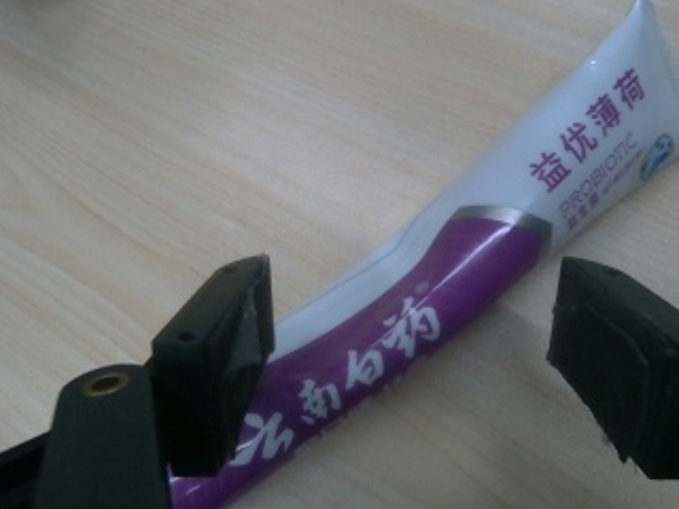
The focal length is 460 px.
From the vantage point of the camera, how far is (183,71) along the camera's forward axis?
17.2 cm

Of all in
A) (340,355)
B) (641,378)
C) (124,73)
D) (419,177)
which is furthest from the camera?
(124,73)

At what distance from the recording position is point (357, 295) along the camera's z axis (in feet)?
0.428

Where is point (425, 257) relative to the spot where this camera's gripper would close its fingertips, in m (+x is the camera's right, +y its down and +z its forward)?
(0.005, -0.006, 0.002)

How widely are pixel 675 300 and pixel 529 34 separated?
0.093m

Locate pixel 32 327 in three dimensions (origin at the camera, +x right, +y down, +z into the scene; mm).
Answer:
(-100, 24, 157)

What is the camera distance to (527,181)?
0.117 m

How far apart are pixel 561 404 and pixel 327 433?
0.063 m

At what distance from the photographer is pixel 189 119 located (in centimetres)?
16.6

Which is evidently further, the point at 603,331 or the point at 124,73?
the point at 124,73

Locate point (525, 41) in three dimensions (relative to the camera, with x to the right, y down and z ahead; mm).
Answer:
(61, -70, 146)

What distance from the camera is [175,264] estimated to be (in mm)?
152

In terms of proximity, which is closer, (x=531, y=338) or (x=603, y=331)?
(x=603, y=331)

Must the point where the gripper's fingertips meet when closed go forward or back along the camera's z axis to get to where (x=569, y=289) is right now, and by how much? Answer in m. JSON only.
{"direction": "back", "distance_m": 0.025}

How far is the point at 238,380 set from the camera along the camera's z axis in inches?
3.06

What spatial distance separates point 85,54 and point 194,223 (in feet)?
0.294

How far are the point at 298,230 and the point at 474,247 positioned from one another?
56 mm

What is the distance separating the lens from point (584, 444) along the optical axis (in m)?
0.114

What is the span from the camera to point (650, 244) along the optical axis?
0.122 metres

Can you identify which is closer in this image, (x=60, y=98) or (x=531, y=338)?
(x=531, y=338)

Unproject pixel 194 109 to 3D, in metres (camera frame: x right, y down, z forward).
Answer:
(-0.051, -0.051, 0.167)

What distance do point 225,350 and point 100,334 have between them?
9.9 cm

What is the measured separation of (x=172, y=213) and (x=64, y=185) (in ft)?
0.148

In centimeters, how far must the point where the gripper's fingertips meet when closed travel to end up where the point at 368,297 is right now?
1.4

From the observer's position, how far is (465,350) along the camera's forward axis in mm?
126

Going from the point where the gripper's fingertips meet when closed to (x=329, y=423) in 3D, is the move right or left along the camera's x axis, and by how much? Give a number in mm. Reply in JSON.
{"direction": "left", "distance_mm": 19}

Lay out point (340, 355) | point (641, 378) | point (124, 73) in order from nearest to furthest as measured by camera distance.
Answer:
point (641, 378) < point (340, 355) < point (124, 73)
